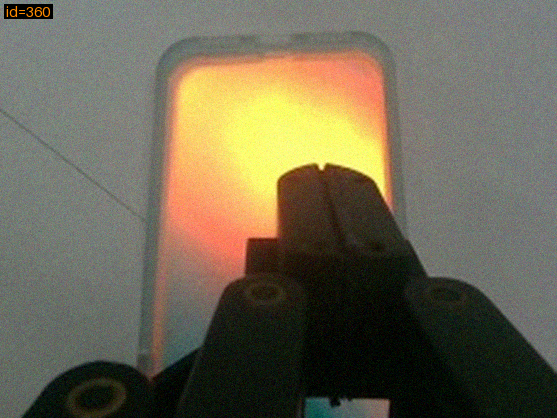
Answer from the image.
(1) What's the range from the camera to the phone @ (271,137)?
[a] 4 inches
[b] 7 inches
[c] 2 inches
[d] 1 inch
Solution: [b]
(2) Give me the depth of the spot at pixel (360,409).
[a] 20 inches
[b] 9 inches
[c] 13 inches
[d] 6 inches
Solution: [d]
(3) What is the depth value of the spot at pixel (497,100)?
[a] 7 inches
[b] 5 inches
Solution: [a]
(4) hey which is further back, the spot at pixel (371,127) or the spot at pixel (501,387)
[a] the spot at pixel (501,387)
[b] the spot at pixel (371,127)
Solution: [b]
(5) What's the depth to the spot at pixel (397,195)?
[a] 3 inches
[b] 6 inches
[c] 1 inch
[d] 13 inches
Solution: [b]
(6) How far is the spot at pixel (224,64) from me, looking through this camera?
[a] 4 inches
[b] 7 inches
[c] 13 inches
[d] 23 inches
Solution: [b]
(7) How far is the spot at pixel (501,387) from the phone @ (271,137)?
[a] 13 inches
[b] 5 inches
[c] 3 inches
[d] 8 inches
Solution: [b]
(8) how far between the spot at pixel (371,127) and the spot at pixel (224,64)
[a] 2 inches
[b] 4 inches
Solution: [a]
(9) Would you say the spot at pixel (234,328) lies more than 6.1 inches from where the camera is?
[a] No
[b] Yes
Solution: [a]
